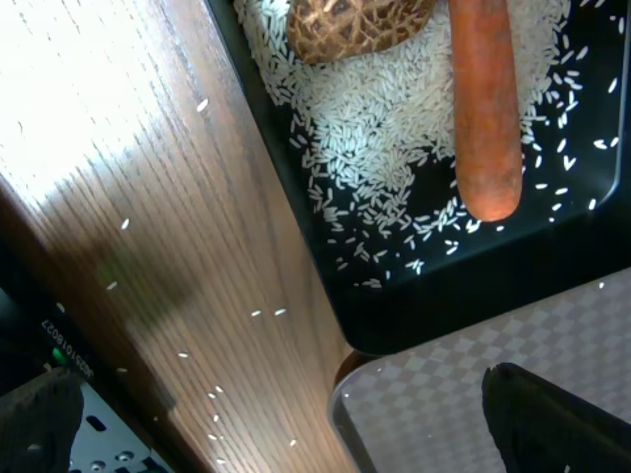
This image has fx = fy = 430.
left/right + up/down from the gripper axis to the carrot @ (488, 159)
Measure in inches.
Right: 3.6 inches and up: 0.8 inches.
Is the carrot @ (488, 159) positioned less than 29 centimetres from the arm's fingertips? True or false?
True.
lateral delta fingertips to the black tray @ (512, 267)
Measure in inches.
Right: 5.2 inches.
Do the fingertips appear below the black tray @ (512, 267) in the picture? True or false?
True.
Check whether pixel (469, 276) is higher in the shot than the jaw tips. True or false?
True.
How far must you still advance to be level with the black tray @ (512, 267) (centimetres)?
14.2 centimetres.
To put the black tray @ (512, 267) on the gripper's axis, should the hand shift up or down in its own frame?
Down.
